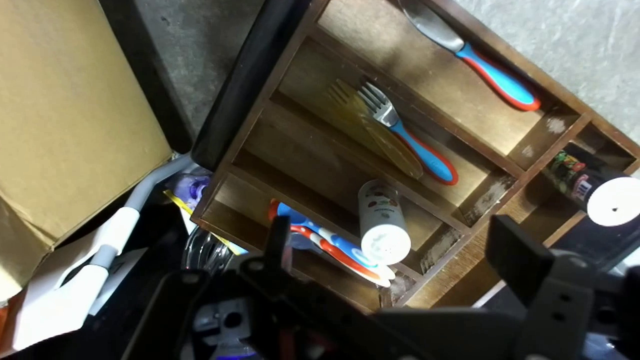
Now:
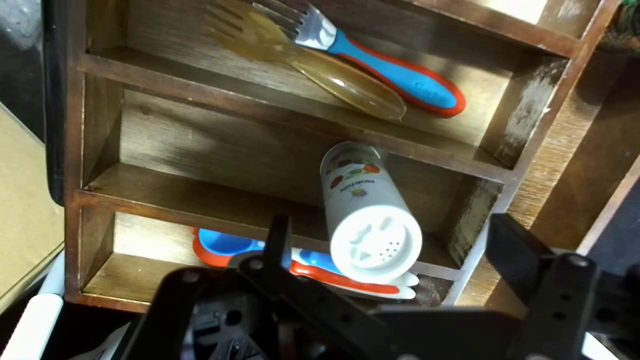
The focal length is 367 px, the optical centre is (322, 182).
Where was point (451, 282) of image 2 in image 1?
[415, 281]
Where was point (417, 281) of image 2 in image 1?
[394, 277]
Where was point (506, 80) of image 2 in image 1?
[485, 174]
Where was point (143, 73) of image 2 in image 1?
[293, 117]
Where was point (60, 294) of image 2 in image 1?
[138, 210]
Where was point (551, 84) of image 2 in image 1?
[505, 188]
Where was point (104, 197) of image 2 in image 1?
[241, 171]
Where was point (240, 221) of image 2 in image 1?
[308, 208]
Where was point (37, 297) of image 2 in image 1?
[123, 209]
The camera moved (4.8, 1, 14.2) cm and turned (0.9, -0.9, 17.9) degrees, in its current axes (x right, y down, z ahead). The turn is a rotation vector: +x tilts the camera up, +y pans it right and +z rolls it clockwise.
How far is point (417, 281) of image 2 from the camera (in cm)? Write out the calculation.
In image 1: (394, 277)
Lens distortion: small
With the camera's turn undone = (394, 277) rotated by (-0.9, 0.9, -17.9) degrees = (427, 256)
Disparity in y = 256 - 281 = -25 px
Pixels from centre = 256 - 182 = 74 px
Depth = (focal length * move down - pixels from centre * move ahead) / disparity = (367 * 1 - 74 * 14.2) / (-25) = (367 - 1050.8) / (-25) = -683.8 / (-25) = 27.4 cm
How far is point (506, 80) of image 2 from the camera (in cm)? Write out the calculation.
In image 1: (485, 174)
Lens distortion: small
With the camera's turn undone = (485, 174) rotated by (-0.9, 0.9, -17.9) degrees = (482, 129)
Disparity in y = 129 - 80 = 49 px
Pixels from centre = 129 - 182 = -53 px
Depth = (focal length * move down - pixels from centre * move ahead) / disparity = (367 * 1 - (-53) * 14.2) / 49 = (367 - (-752.6)) / 49 = 1119.6 / 49 = 22.8 cm
